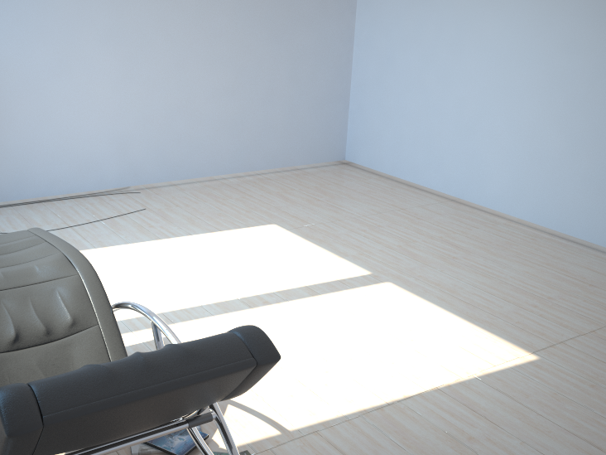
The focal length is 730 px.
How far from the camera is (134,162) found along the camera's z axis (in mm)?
6689

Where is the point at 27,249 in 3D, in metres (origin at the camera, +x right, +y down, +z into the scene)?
(-1.24, 0.10, 3.24)

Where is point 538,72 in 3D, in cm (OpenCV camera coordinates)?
(189, -124, 603)

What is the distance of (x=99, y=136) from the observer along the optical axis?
21.1 ft

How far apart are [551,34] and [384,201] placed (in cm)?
198

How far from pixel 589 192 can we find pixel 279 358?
4.49m

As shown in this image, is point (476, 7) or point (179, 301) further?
point (476, 7)

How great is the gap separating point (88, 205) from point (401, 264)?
276cm

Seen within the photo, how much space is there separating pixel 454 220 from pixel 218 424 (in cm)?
432

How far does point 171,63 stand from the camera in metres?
6.64

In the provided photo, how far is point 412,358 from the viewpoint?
13.0 ft

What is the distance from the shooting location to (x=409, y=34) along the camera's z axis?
7130 mm

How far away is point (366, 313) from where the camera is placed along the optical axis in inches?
176

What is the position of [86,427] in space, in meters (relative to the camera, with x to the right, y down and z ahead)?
(-0.53, 0.49, 1.76)

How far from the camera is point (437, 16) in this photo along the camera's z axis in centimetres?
681

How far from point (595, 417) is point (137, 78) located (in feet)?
15.3

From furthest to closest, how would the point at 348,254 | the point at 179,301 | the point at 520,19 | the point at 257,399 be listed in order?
the point at 520,19
the point at 348,254
the point at 179,301
the point at 257,399

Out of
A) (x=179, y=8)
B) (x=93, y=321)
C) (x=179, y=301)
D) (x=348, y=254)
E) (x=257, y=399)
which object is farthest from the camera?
(x=179, y=8)

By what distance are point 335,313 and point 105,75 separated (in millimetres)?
3232

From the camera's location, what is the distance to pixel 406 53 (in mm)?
7193

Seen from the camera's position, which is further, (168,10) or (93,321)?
(168,10)

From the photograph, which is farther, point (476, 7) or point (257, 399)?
point (476, 7)

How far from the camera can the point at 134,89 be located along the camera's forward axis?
650cm
